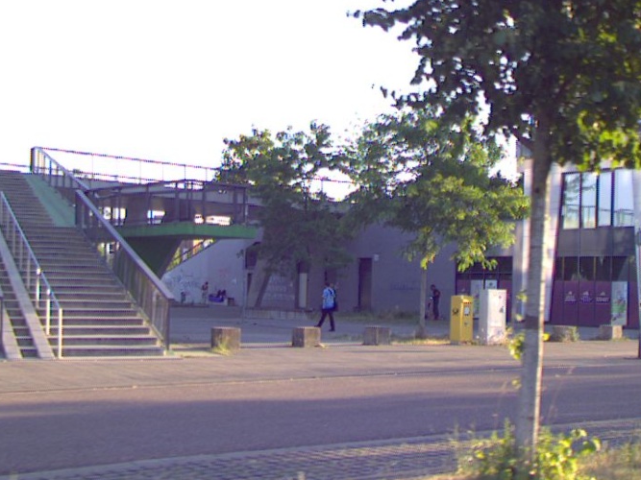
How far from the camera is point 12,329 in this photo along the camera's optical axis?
1909cm

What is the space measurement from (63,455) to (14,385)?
5.29 metres

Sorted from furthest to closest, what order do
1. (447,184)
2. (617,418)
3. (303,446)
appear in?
1. (447,184)
2. (617,418)
3. (303,446)

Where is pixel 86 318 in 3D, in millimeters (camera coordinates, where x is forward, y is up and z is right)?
(20659, -1656, -5140)

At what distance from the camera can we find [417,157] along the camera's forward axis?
95.8 ft

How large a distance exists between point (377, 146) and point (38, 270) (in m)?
11.0

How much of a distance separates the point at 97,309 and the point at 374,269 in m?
33.8

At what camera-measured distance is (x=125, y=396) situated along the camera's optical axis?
1316 centimetres

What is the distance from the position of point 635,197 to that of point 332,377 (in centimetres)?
2909

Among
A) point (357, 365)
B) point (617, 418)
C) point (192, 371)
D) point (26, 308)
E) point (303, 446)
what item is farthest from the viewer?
point (26, 308)

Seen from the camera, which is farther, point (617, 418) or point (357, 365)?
point (357, 365)

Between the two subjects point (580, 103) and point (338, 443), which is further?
point (338, 443)

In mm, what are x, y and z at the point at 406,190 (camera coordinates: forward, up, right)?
(27566, 1344, 2438)

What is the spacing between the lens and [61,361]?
55.9 feet

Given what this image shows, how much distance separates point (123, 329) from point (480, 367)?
758cm

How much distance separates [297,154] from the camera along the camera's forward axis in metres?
44.8

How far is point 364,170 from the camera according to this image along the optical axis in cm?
3046

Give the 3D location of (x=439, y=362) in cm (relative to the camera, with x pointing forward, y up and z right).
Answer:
(1946, -241, 240)

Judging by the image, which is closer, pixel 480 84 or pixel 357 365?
pixel 480 84

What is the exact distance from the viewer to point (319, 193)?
46052 millimetres

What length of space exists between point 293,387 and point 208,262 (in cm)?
5408

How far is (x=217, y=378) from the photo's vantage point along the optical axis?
1562 cm

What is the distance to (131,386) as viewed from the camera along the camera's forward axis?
14227mm
